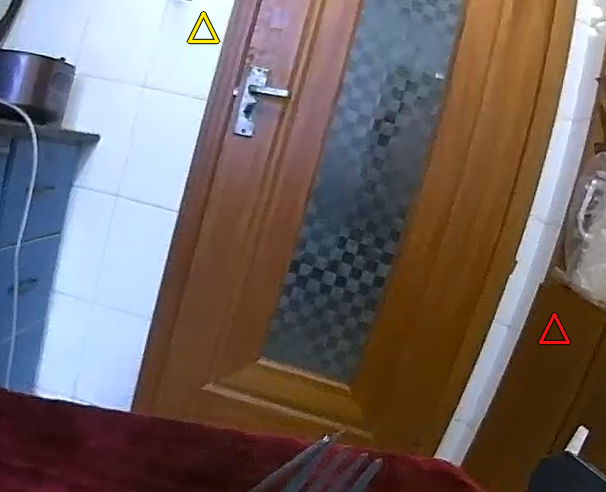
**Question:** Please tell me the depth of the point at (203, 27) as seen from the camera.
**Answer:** 1.36 m.

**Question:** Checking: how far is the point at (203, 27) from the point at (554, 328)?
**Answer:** 1.10 m.

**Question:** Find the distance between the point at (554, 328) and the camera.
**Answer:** 1.19 m.

